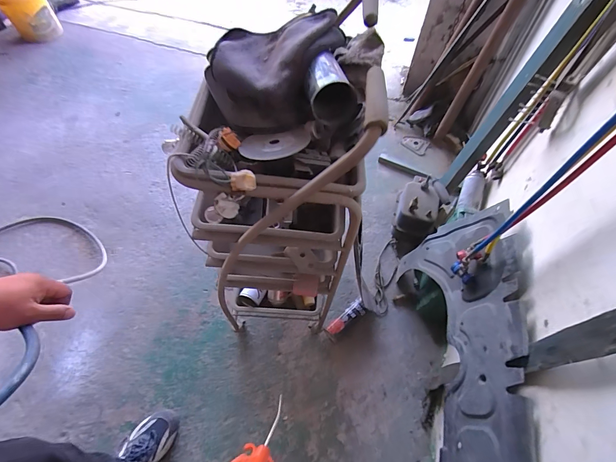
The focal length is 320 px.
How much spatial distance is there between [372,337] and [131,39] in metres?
2.25

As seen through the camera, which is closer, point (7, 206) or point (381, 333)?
point (381, 333)

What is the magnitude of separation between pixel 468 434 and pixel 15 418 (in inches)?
47.23

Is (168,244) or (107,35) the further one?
(107,35)

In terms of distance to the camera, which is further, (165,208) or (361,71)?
(165,208)

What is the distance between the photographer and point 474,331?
713mm

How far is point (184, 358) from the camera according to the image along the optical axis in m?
1.03

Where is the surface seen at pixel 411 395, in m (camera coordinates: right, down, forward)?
(0.318, 0.507, 0.979)

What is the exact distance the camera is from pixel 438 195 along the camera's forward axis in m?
1.14

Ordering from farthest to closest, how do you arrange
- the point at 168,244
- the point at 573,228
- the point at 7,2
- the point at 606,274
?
1. the point at 7,2
2. the point at 168,244
3. the point at 573,228
4. the point at 606,274

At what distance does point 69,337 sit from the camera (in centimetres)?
104.8

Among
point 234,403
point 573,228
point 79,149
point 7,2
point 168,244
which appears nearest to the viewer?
point 573,228

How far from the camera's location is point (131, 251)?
1227 mm

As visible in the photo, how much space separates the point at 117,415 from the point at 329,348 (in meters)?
0.66

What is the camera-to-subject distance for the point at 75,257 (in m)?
1.21

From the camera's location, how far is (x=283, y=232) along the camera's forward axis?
0.54 m

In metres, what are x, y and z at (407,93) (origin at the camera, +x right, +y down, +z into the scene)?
(0.547, -0.759, 1.760)

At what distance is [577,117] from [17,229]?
6.030ft

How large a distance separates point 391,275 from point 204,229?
81.3 cm

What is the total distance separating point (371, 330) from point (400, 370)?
149 millimetres

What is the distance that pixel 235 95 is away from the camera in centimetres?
48.5

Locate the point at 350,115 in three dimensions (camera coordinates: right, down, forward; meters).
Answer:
(0.060, -0.165, 0.455)

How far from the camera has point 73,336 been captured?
41.41 inches
